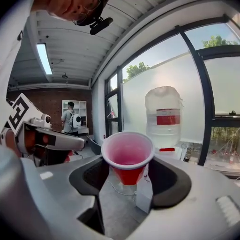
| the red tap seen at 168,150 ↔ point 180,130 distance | 0.16 metres |
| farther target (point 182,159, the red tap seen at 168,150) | Point 182,159 |
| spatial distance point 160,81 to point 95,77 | 2.56 metres |
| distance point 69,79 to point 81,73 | 0.76 metres |
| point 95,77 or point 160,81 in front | Point 160,81 |
